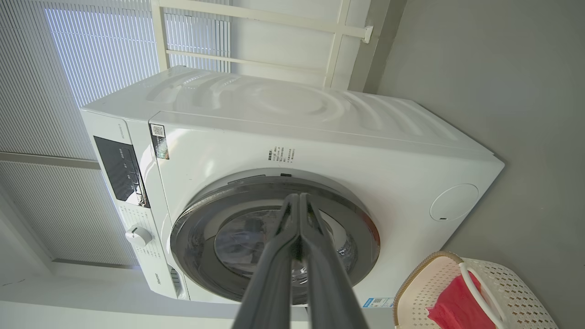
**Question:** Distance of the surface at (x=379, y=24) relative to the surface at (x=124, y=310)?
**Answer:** roughly 254.5 centimeters

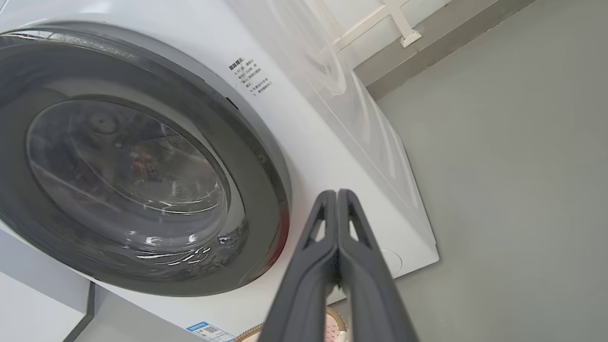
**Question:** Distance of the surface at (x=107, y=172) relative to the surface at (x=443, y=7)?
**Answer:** roughly 115.9 centimeters

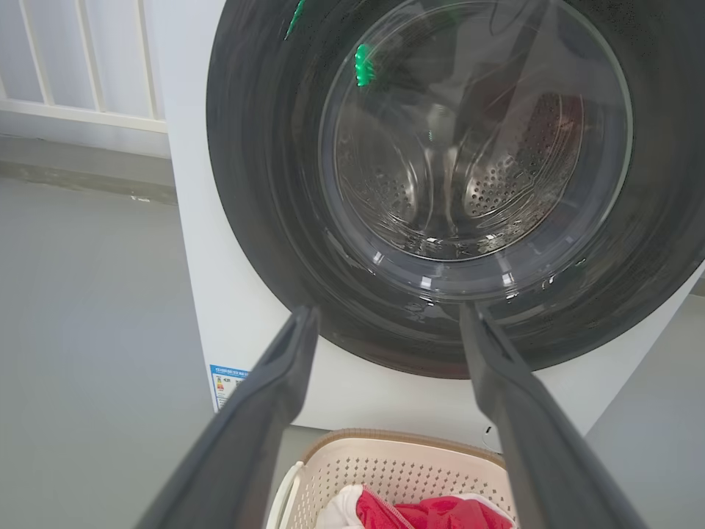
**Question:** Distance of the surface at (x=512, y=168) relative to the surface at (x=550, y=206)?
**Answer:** roughly 6.1 centimeters

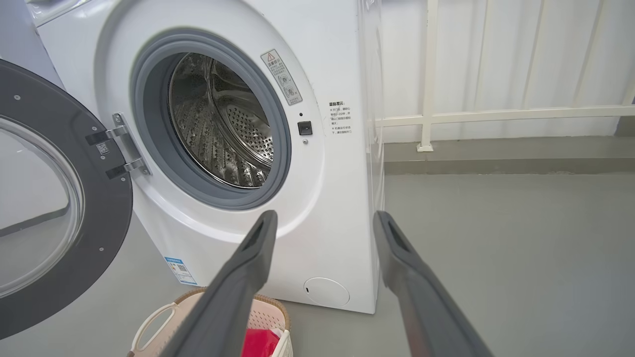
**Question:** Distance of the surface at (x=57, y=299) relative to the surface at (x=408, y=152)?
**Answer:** roughly 119.6 centimeters

